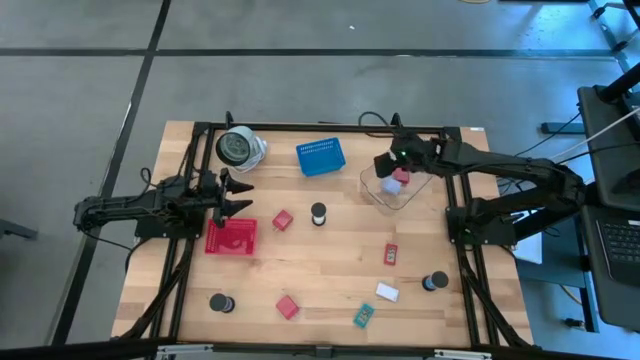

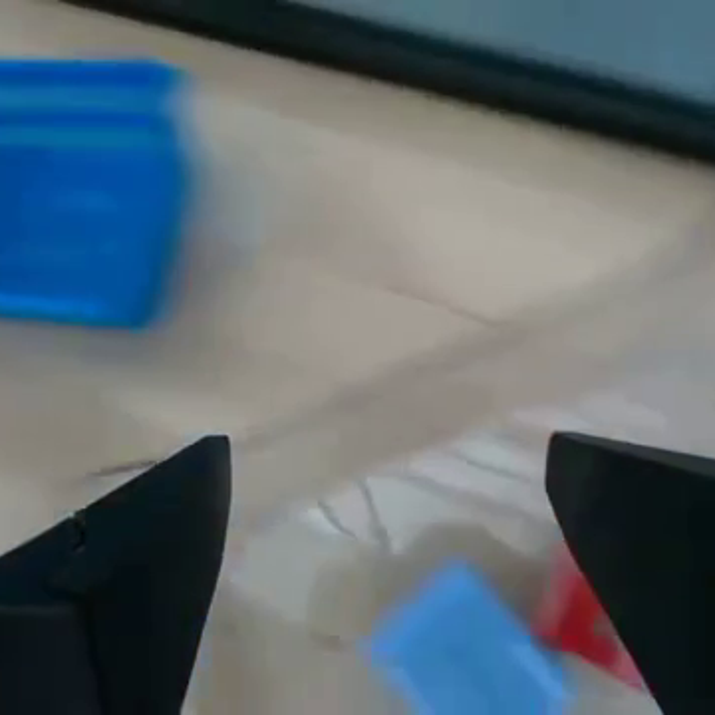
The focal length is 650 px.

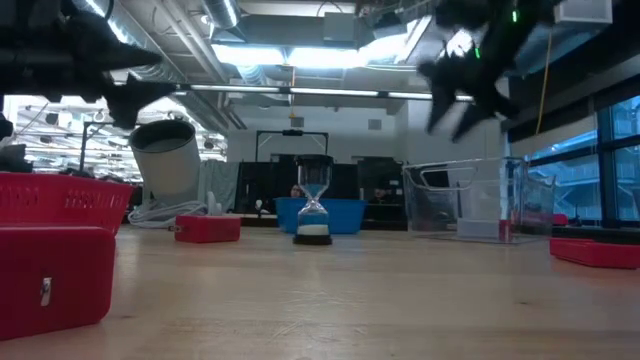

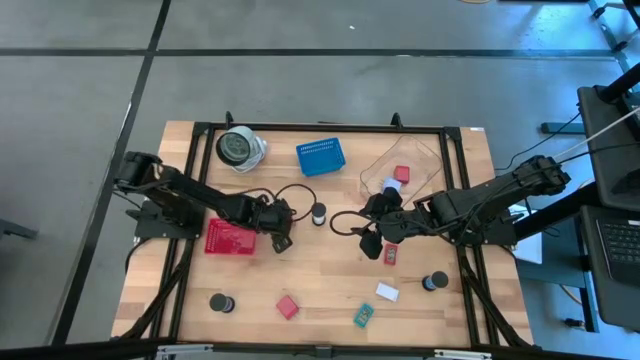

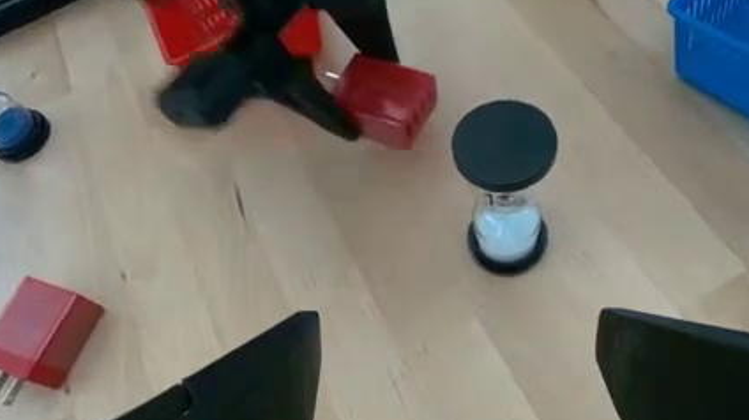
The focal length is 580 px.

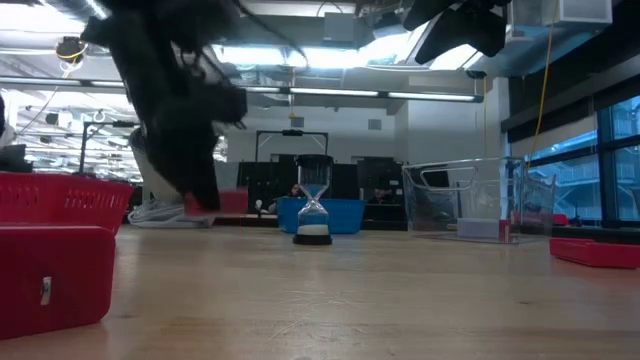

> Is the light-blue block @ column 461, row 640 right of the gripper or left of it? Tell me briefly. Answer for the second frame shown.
Right.
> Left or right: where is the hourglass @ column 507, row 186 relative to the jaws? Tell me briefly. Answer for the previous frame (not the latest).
Pretty sure it's right.
